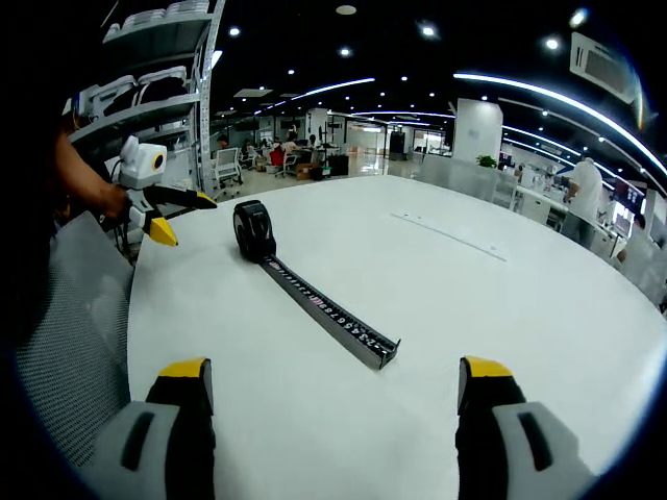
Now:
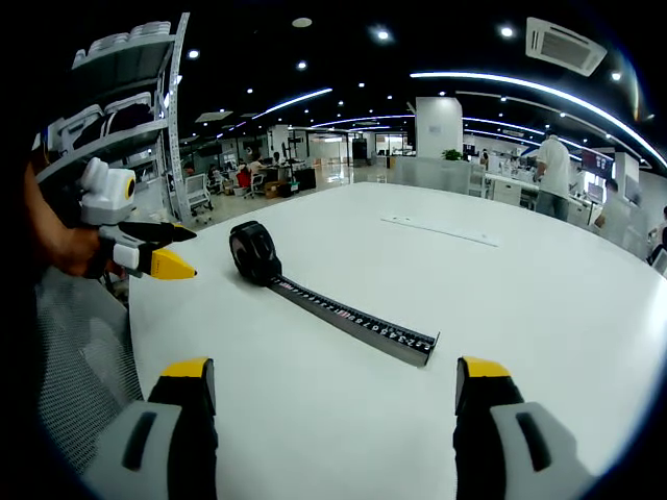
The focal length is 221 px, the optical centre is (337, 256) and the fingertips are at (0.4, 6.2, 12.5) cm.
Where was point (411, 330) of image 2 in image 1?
[375, 331]
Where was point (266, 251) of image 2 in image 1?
[261, 230]
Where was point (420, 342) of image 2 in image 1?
[379, 344]
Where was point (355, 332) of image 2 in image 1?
[323, 322]
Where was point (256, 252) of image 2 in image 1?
[253, 230]
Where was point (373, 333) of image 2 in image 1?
[338, 326]
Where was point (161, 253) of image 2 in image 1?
[156, 222]
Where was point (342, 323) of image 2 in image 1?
[313, 310]
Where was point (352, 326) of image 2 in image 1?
[321, 315]
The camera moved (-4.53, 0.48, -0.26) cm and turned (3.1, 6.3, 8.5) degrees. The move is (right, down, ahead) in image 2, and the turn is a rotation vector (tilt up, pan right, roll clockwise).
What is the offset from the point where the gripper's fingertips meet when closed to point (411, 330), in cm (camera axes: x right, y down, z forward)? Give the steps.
Match in image 1: (375, 331)
Lens distortion: small
With the camera's turn undone = (375, 331) rotated by (-3.1, -6.3, -8.5) degrees = (362, 339)
Parallax in x = 362 - 411 = -49 px
Pixels from centre = 362 - 337 = 25 px
Depth = (focal length * move right - pixels from centre * move ahead) / parallax = (221 * (-4.53) - 25 * (-0.26)) / (-49) = (-1001.13 - (-6.5)) / (-49) = -994.63 / (-49) = 20.3 cm
Right of the camera ≈ 7.3 cm
Down from the camera ≈ 7.4 cm
From the fingertips = (right, down, depth) - fingertips = (7.3, 7.4, 20.3) - (0.4, 6.2, 12.5) = (6.9, 1.2, 7.8) cm
Would the fingertips close on that exact spot? no
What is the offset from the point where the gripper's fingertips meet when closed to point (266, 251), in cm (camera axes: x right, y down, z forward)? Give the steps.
Match in image 1: (261, 230)
Lens distortion: small
With the camera's turn undone = (261, 230) rotated by (-3.1, -6.3, -8.5) degrees = (231, 255)
Parallax in x = 231 - 266 = -35 px
Pixels from centre = 231 - 337 = -106 px
Depth = (focal length * move right - pixels from centre * move ahead) / parallax = (221 * (-4.53) - (-106) * (-0.26)) / (-35) = (-1001.13 - 27.56) / (-35) = -1028.69 / (-35) = 29.4 cm
Right of the camera ≈ -9.9 cm
Down from the camera ≈ -0.7 cm
From the fingertips = (right, down, depth) - fingertips = (-9.9, -0.7, 29.4) - (0.4, 6.2, 12.5) = (-10.3, -6.9, 16.9) cm
Would the fingertips close on that exact spot? no
